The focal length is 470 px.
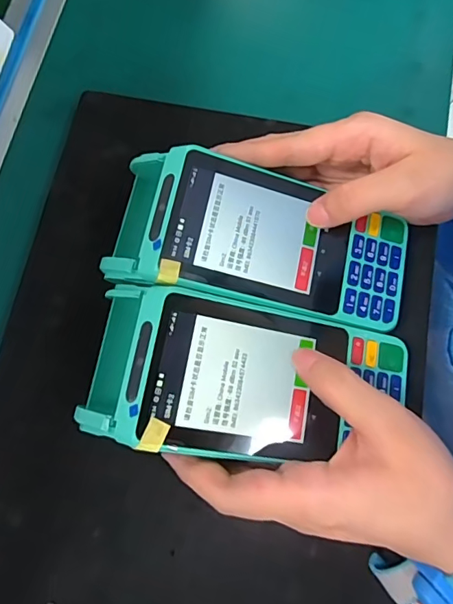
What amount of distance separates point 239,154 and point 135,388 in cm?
13.2

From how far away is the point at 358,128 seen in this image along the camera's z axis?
9.21 inches

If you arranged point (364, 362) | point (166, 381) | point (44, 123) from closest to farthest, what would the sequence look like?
point (166, 381) < point (364, 362) < point (44, 123)

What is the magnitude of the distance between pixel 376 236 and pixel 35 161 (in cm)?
22.8

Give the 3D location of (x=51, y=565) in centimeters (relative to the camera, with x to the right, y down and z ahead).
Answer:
(-8.8, 13.1, 27.5)

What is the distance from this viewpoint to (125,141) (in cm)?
31.3

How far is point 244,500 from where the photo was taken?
220 millimetres

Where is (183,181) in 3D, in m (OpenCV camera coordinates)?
(-0.021, -0.067, 0.242)

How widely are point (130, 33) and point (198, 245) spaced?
0.204m

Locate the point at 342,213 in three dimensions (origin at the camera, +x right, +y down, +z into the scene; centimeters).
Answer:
(6.3, -5.0, 24.0)

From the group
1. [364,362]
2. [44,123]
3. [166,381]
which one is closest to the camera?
[166,381]

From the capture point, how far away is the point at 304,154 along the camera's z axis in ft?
0.798

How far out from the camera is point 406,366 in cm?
26.3

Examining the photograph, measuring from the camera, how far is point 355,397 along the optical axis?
21.9cm

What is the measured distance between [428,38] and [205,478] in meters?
0.329

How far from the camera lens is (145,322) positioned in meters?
0.234

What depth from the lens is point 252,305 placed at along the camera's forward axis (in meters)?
0.246

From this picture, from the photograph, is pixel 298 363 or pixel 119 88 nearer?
pixel 298 363

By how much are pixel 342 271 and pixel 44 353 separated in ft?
0.590

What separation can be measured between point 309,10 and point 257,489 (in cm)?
33.1

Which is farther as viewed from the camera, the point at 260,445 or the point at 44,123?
the point at 44,123

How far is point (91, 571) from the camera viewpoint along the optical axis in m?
0.276

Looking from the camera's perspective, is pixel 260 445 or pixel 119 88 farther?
pixel 119 88
